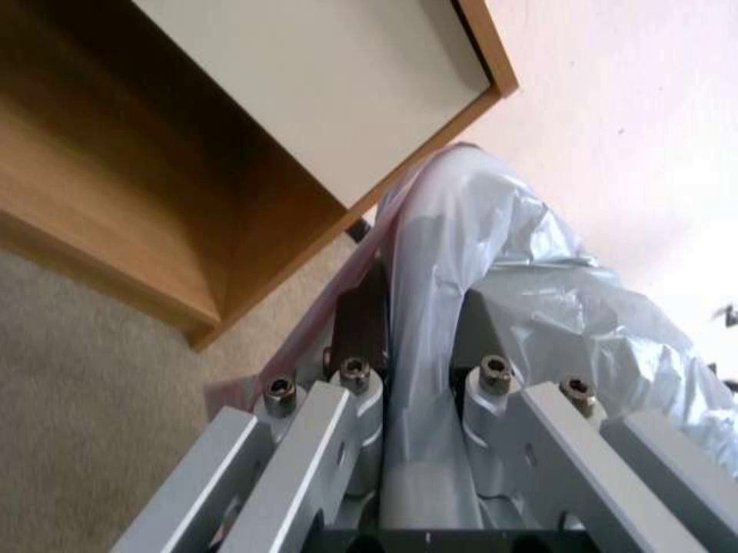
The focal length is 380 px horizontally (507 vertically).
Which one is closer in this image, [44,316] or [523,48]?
[44,316]

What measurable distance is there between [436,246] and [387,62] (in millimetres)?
164

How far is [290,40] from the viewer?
239mm

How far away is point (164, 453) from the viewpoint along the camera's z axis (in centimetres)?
42.9

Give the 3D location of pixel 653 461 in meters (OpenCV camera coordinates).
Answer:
(0.055, 0.027, 0.072)

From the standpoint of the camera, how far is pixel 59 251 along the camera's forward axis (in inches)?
14.88

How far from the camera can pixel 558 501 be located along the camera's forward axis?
0.240 feet

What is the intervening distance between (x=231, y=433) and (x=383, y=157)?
24.6 centimetres

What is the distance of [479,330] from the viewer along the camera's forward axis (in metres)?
0.11

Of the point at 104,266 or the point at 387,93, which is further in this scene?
the point at 104,266

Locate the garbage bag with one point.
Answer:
[493,253]

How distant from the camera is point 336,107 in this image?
0.27 metres

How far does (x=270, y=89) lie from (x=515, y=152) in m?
0.66

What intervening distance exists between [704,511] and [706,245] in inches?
52.45

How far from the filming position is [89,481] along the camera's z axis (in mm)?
364

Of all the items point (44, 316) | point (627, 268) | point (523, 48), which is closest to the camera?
point (44, 316)

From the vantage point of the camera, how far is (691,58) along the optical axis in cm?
69.0

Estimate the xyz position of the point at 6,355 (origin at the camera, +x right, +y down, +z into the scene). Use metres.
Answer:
(-0.339, 0.055, 0.343)
